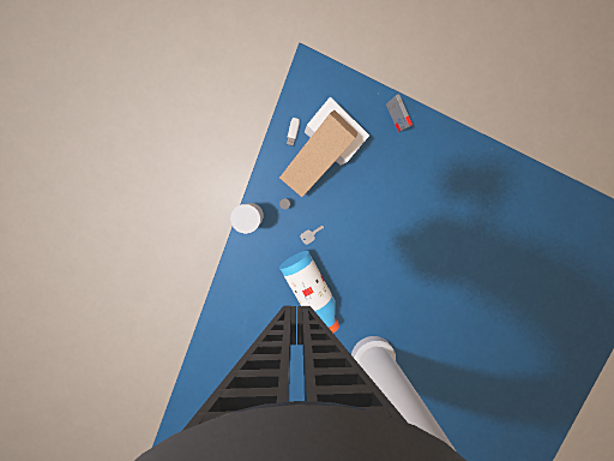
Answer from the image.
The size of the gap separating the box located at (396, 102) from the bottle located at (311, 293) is 27.7 cm.
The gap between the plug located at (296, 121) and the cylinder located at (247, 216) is 12.1 cm.
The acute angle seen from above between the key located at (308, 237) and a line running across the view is 33°.
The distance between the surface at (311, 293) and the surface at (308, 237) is 10.5 cm.
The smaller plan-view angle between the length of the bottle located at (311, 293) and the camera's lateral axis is 62°.
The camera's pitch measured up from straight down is 10°.
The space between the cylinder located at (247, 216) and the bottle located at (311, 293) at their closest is 8.2 cm.
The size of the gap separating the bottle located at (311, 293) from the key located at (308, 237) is 1.4 cm.
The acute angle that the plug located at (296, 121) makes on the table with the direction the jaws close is 76°.
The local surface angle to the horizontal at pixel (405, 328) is 0°.
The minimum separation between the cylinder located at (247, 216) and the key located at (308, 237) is 7.6 cm.
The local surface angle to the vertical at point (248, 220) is 90°.
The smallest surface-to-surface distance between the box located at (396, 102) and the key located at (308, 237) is 22.4 cm.
